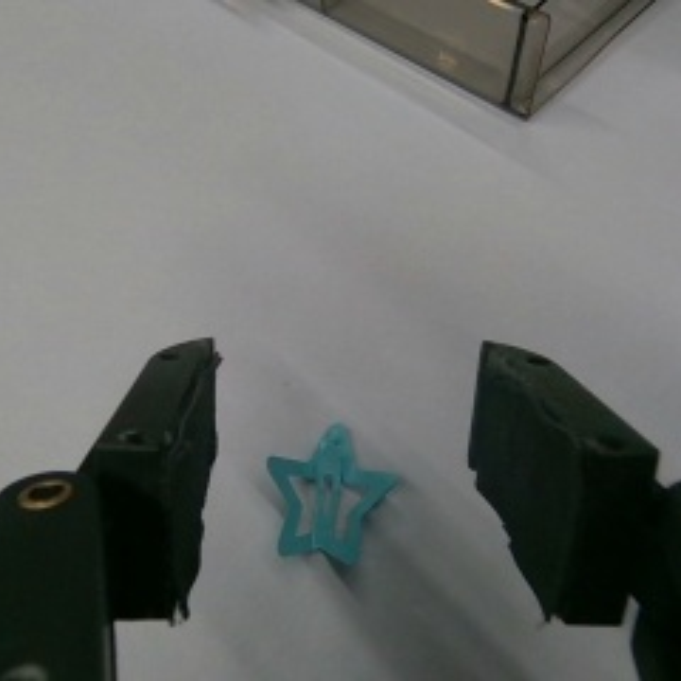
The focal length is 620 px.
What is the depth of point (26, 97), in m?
0.20
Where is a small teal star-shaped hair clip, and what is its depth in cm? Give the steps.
Pixel: (333, 497)
Endpoints: (289, 555), (351, 434)
Apparent size = √((351 - 289)² + (555 - 434)²) = 136 px
Physical size ≈ 2.8 cm
Depth = focal length · physical size / apparent size = 620 · 2.8 / 136 = 12.8 cm
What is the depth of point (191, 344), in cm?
9.7
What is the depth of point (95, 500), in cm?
6.5
